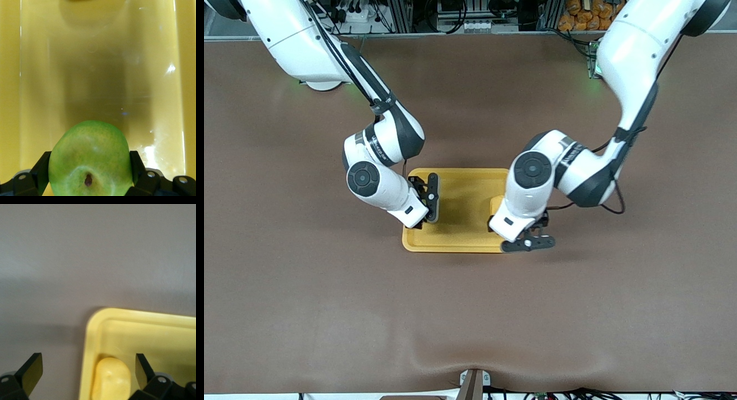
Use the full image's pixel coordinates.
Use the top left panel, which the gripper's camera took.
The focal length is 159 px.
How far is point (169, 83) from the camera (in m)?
0.19
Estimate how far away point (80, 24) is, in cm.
21.6
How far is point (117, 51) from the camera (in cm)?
20.5
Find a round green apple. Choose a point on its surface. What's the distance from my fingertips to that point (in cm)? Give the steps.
Where the fingertips would meet: at (91, 156), depth ≈ 16.4 cm
Round green apple: at (89, 161), depth ≈ 12.4 cm
Forward = object depth - fingertip depth = 12.4 - 16.4 = -4.0 cm
Right of the fingertips ≈ 0.1 cm
Down from the fingertips ≈ -1.1 cm
Distance = √(forward² + right² + down²) = √((-4.0)² + 0.1² + (-1.1)²) = 4.1 cm
